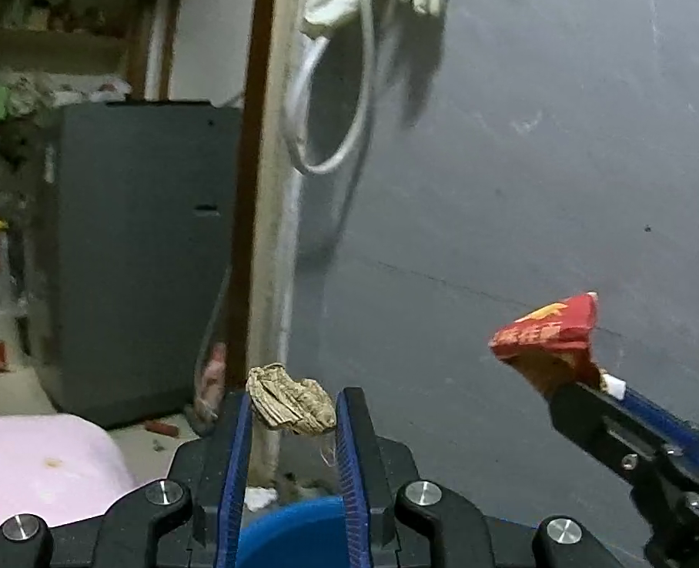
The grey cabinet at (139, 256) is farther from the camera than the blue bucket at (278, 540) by 69 cm.
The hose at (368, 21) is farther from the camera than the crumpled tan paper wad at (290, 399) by 60 cm.
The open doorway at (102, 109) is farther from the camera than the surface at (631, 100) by 40 cm.
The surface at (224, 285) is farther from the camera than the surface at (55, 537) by 120 cm.
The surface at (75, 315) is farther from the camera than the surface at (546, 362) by 83 cm.
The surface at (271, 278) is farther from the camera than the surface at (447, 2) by 22 cm.
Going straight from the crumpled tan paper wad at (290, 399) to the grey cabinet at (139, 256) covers 108 cm.
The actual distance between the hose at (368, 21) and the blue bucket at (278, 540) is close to 77 cm.
